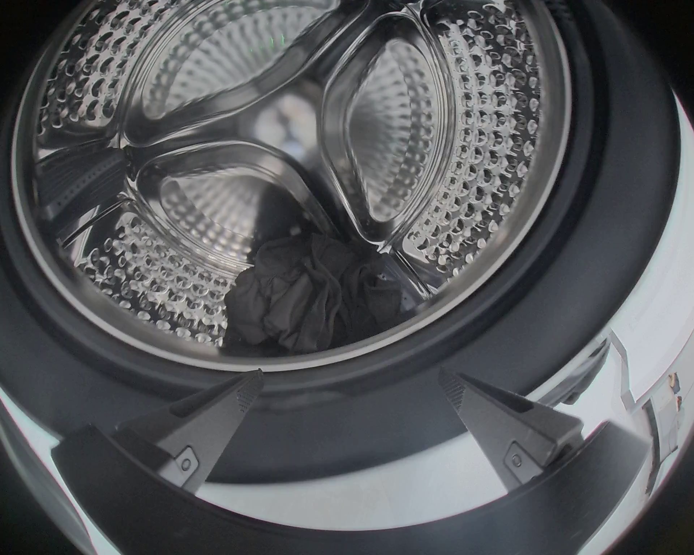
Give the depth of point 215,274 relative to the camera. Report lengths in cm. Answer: 27.5 cm
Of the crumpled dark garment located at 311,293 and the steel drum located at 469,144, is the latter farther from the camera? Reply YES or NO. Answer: YES
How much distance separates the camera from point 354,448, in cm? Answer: 8.1 cm
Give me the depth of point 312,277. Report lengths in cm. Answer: 18.1 cm
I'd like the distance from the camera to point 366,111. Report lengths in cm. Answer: 19.2 cm
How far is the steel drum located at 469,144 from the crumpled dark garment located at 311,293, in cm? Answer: 30.0 cm
